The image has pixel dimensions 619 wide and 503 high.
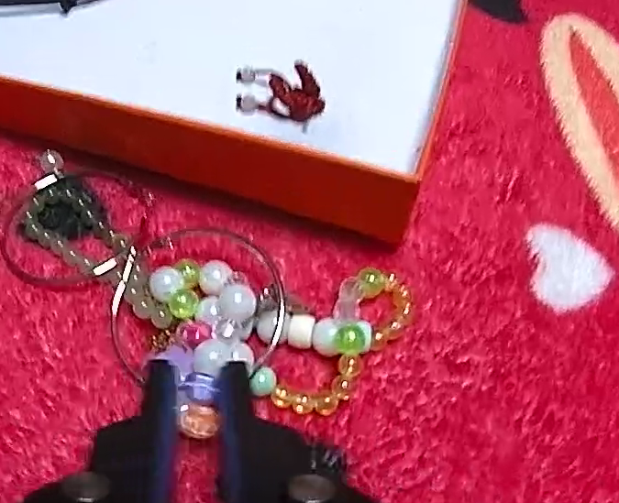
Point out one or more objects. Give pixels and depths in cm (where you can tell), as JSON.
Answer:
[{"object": "small red charm", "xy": [288, 93], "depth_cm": 19.4}, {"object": "colourful bead bracelet", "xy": [228, 309]}, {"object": "orange tray", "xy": [109, 125], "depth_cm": 16.3}]

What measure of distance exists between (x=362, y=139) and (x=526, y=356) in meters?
0.091

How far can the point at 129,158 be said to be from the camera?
176mm

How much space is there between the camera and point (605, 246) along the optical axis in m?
0.173

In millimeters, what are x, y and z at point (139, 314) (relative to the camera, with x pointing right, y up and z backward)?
(-46, -17, -147)

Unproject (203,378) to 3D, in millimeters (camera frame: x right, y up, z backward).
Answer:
(-25, -30, -129)

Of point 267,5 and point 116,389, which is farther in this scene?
point 267,5

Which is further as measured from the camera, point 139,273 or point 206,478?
point 139,273

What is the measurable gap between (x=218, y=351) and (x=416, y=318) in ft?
0.186

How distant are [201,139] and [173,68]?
7.3 cm

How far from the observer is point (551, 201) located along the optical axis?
18.3cm

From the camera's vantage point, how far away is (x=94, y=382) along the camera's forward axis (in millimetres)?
138

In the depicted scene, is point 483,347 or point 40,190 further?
point 40,190

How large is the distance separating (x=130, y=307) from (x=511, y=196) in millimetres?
128

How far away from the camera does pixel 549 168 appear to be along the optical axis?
0.192 metres

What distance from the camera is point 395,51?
22.1 centimetres

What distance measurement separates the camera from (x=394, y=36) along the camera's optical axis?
0.748ft

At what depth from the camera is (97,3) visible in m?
0.240
